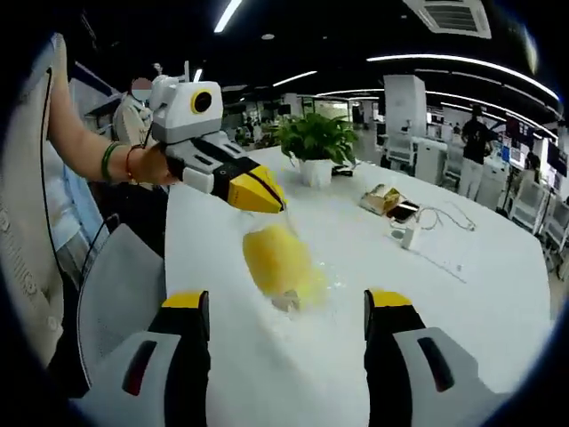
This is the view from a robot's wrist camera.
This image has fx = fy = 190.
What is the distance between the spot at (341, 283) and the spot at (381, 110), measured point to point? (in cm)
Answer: About 578.3 centimetres.
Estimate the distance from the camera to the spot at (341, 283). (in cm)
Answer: About 35.5 centimetres.
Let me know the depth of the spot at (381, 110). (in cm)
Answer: About 442.3 centimetres.
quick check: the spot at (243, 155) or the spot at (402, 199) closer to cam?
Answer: The spot at (243, 155).
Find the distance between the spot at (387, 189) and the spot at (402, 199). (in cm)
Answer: About 12.1 centimetres.
